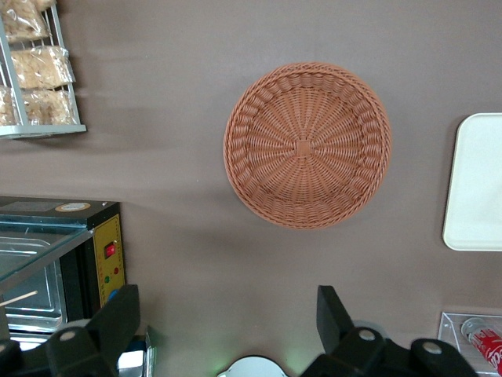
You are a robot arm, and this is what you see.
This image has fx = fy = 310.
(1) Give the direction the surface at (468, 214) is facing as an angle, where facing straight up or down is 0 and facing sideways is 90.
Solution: approximately 0°
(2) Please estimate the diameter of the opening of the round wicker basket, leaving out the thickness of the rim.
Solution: approximately 27.4 cm
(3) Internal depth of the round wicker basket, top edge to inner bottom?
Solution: approximately 4.6 cm
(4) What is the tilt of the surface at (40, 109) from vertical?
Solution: approximately 51°
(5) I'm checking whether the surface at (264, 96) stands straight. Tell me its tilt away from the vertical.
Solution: approximately 36°
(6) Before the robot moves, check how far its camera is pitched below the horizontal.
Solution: approximately 76°
